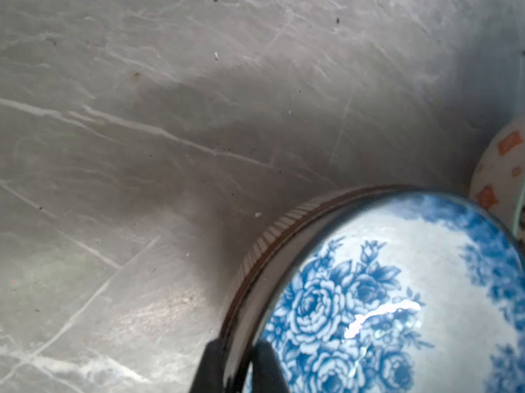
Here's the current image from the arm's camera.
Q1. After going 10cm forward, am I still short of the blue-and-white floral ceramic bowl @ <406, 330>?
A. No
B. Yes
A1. A.

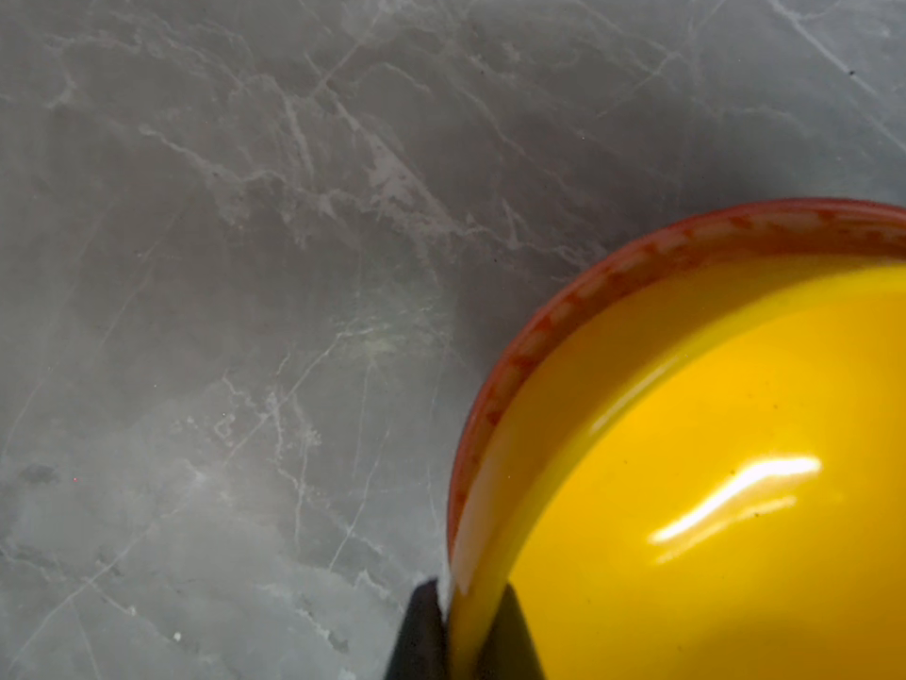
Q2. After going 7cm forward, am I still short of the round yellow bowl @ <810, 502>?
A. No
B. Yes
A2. A.

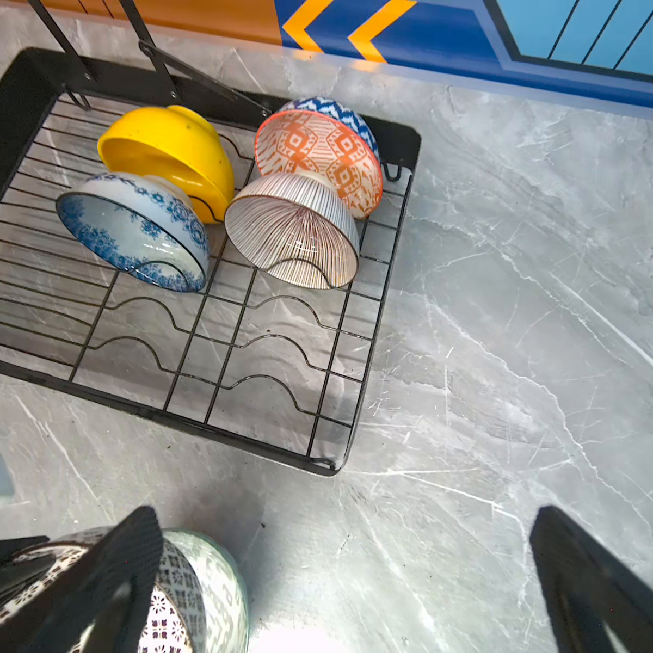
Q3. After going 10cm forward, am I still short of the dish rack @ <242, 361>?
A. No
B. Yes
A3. B.

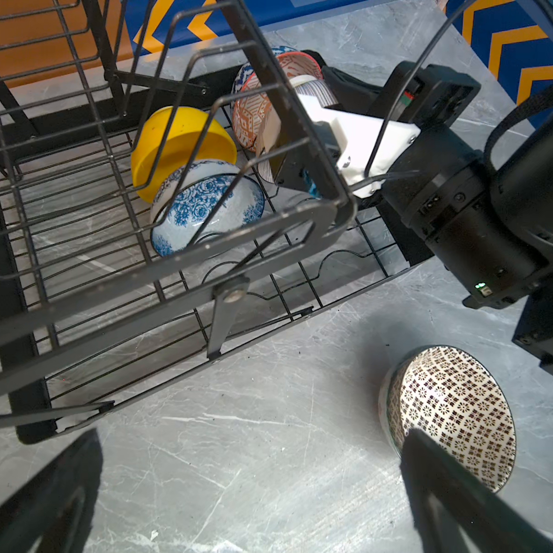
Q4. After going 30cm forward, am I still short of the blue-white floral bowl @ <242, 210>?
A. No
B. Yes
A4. A.

